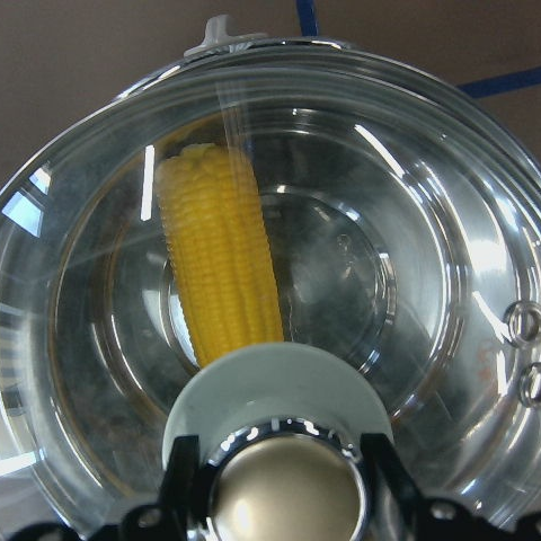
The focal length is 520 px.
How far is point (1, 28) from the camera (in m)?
0.310
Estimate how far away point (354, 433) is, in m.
0.149
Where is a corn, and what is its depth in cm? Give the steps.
Position in the image: (209, 197)
Edge pixels: (171, 261), (267, 242)
Size in the image = sqrt((267 - 171)^2 + (261 - 242)^2) = 98 px
Physical size ≈ 4.7 cm
Depth = focal length * physical size / size in the image = 520 * 4.7 / 98 = 24.9 cm
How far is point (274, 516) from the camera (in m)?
0.132
